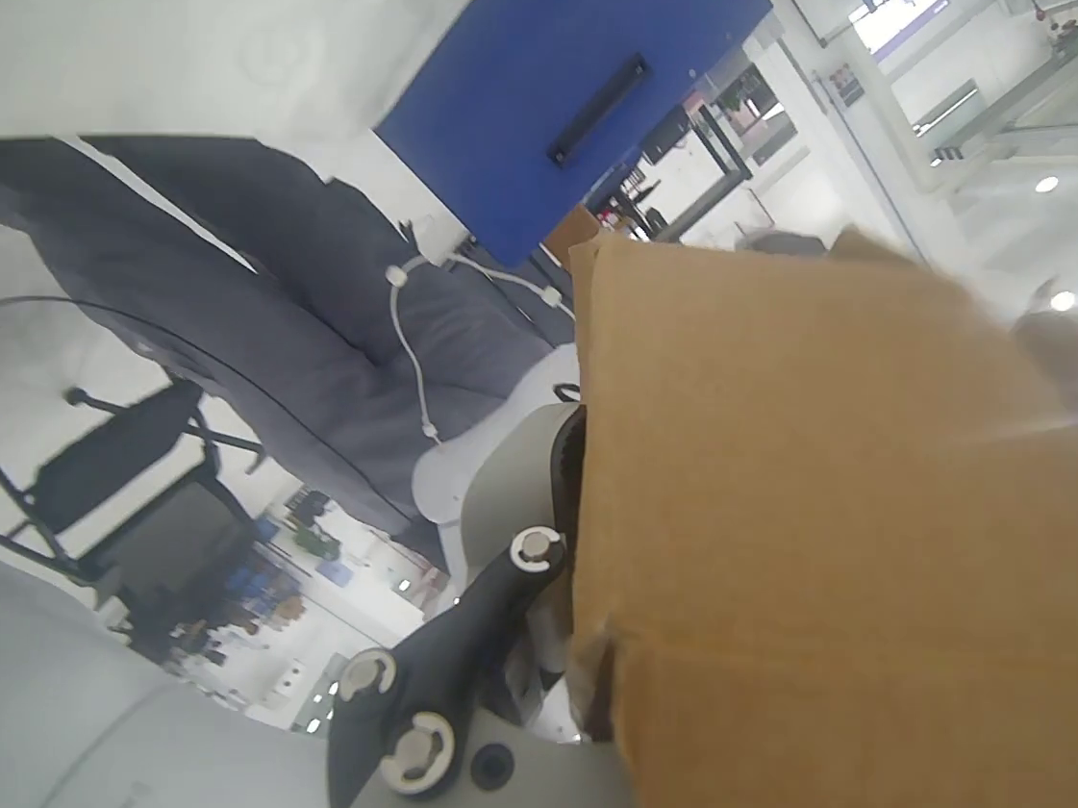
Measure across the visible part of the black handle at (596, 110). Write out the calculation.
Actual size ≈ 13.7 cm
Edges: (551, 159), (644, 60)
Size in the image = √((644 - 551)² + (159 - 60)²) = 136 px
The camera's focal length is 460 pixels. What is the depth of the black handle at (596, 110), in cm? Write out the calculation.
Depth = focal length · actual size / size in the image = 460 · 13.7 / 136 = 46.3 cm
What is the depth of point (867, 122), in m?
4.769
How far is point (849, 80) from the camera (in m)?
4.647
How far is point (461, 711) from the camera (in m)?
0.064
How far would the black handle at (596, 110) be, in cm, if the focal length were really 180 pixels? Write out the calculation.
Depth = focal length · actual size / size in the image = 180 · 13.7 / 136 = 18.1 cm
